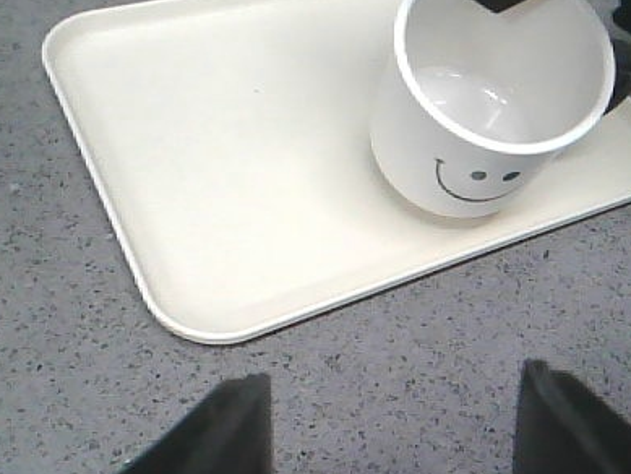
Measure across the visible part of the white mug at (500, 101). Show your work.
True size ≈ 8.4 cm
Opposite edges: (391, 57), (582, 134)
Apparent size = √((582 − 391)² + (134 − 57)²) = 206 px
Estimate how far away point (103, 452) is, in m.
0.31
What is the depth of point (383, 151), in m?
0.37
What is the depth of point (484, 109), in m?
0.40
